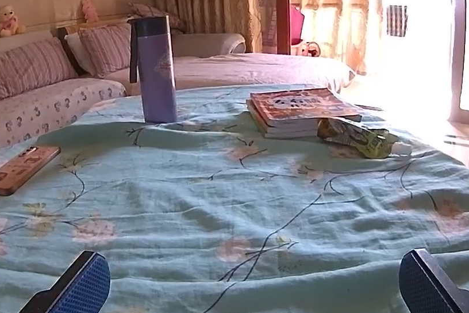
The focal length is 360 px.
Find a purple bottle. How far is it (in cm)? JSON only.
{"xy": [151, 42], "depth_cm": 56.0}
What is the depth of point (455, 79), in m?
2.12
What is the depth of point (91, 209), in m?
0.36
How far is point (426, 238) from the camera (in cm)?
28.4
